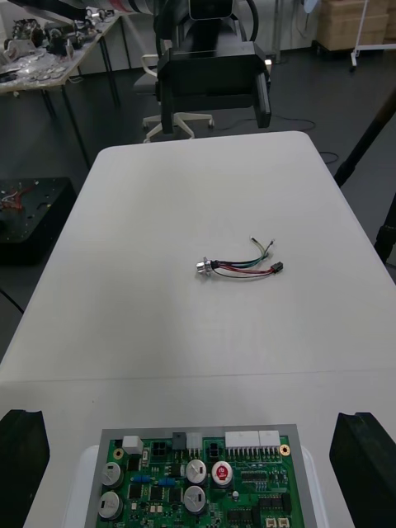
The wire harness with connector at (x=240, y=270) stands 2.5 centimeters high.
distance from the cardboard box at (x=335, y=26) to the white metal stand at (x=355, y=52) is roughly 38.9 centimeters
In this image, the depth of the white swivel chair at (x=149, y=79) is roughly 256.4 centimeters.
